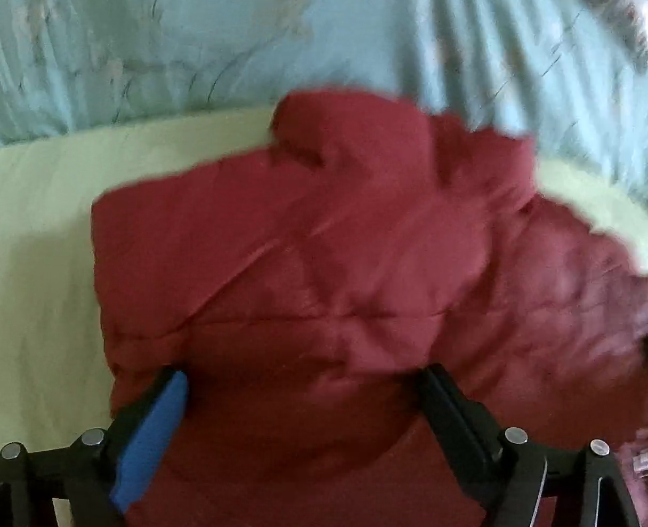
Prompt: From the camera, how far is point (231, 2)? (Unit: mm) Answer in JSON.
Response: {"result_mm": 181}

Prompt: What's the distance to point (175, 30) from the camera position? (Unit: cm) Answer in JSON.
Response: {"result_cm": 19.2}

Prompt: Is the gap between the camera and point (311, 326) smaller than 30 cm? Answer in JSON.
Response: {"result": true}

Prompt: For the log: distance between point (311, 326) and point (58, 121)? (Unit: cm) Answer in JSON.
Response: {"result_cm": 32.1}

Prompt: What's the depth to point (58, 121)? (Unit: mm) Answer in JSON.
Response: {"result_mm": 231}

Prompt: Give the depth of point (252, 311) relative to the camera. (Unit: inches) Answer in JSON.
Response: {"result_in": 5.1}

